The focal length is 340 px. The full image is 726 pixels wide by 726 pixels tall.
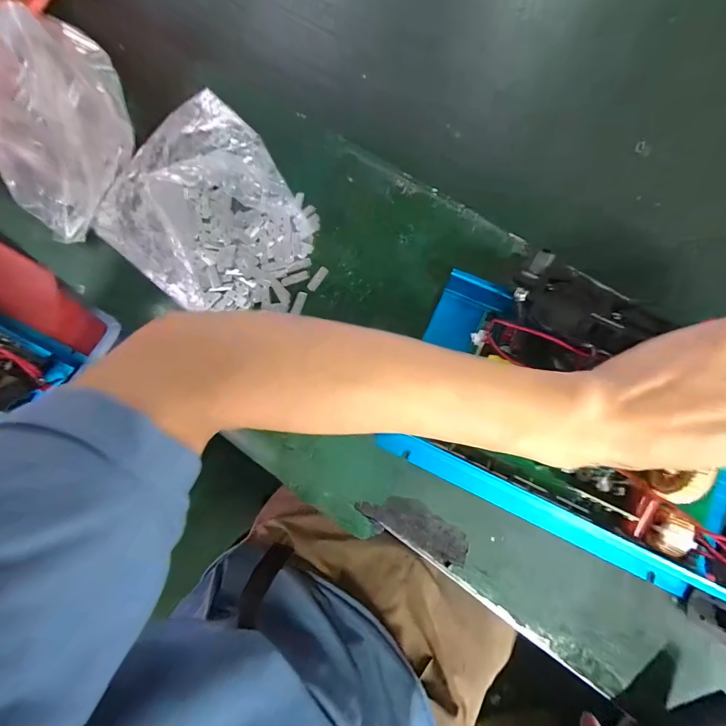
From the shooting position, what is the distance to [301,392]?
21.3cm

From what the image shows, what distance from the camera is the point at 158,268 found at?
337 mm

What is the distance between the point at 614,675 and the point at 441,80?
2.127 ft

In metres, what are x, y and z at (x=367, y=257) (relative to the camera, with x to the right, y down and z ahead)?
(0.005, -0.101, 0.328)

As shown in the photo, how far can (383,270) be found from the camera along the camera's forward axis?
12.81 inches

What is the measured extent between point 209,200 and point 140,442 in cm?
28.8

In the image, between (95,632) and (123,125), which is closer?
(95,632)

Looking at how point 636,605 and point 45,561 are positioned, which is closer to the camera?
point 45,561

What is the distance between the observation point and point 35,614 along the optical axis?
118mm

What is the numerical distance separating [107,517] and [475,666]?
467 mm

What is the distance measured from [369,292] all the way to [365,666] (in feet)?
1.23

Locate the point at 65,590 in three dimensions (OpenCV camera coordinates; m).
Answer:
(-0.109, 0.083, 0.125)

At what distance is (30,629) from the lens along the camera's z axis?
0.12m

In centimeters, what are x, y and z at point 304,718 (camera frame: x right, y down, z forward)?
(-4.6, 28.1, 27.0)

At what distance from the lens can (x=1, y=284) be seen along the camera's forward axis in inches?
24.89

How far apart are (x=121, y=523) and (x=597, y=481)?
0.30 metres

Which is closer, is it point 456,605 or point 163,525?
point 163,525

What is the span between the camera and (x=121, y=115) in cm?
35.2

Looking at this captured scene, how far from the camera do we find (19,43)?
0.804 ft

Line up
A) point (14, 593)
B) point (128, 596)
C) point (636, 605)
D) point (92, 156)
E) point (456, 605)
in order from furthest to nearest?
point (456, 605)
point (92, 156)
point (636, 605)
point (128, 596)
point (14, 593)

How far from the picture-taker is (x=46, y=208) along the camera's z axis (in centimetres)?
33.3

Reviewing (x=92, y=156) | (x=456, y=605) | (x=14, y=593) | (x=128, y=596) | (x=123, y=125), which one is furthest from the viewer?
(x=456, y=605)
